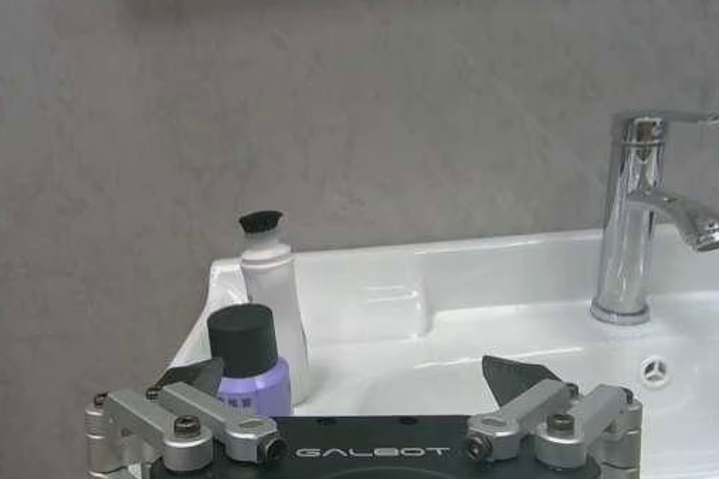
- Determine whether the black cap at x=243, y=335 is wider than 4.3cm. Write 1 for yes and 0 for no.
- 0
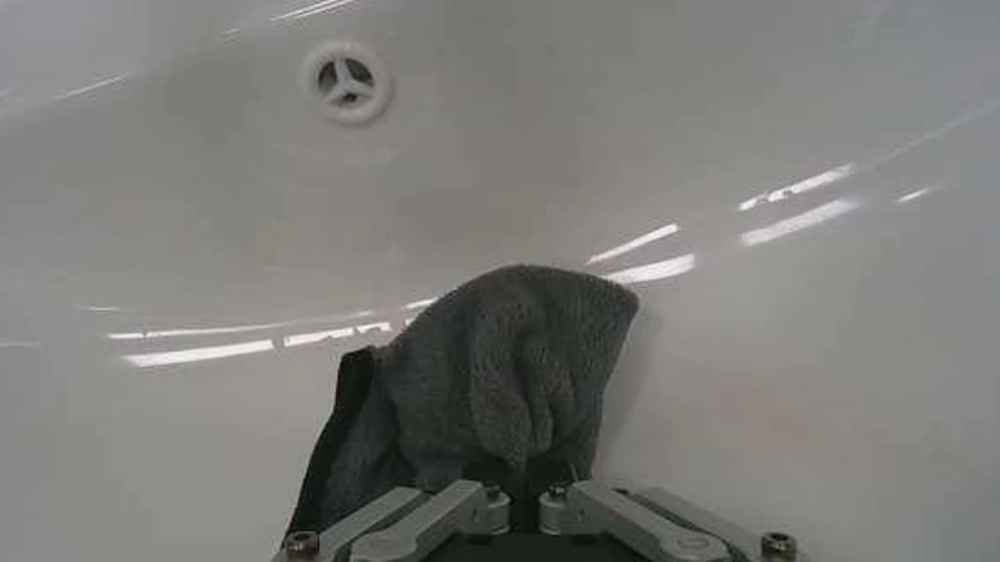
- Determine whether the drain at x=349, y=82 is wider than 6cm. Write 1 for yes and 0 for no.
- 0
